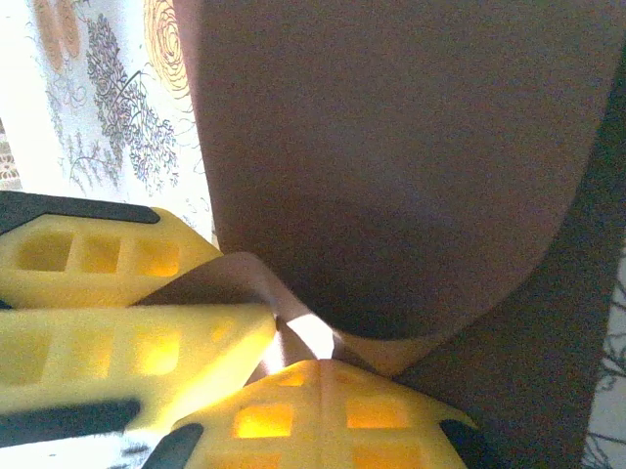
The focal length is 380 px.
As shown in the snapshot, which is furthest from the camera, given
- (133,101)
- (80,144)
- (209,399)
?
(80,144)

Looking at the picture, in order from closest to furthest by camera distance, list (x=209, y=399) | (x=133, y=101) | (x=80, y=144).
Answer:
1. (x=209, y=399)
2. (x=133, y=101)
3. (x=80, y=144)

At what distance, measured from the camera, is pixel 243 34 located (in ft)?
0.268

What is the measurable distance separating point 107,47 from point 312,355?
13.7 centimetres

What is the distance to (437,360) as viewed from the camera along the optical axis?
67 millimetres

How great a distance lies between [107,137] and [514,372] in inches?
7.19

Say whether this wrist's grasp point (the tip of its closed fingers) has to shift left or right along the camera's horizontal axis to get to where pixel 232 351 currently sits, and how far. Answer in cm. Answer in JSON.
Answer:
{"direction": "left", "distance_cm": 2.0}

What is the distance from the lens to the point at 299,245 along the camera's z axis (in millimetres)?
87

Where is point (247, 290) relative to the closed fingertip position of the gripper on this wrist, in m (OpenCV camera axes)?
(-0.018, -0.022, 0.001)

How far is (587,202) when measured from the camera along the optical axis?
0.146 feet

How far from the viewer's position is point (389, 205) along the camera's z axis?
6.6cm

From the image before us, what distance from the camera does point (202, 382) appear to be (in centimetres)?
7.8

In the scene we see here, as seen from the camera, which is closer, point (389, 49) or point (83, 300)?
point (389, 49)

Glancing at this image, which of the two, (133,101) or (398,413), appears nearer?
(398,413)

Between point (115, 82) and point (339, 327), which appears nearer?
point (339, 327)

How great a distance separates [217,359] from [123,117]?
0.375ft

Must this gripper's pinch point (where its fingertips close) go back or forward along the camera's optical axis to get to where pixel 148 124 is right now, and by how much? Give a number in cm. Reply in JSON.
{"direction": "forward", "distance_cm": 4.0}

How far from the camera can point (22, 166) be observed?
43.7 cm

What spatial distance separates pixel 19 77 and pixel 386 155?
0.359 metres

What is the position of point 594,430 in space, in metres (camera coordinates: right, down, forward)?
(0.038, 0.027, 0.051)

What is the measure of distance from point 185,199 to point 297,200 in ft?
0.197

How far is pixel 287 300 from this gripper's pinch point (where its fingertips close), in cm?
2.1

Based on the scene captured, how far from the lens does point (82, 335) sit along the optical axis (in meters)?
0.073

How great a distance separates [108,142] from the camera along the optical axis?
0.173 m

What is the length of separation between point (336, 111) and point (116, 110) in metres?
0.124

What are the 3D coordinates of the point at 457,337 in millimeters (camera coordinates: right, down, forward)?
(23, 17, 63)

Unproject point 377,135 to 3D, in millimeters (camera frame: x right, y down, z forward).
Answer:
(10, -16, 64)
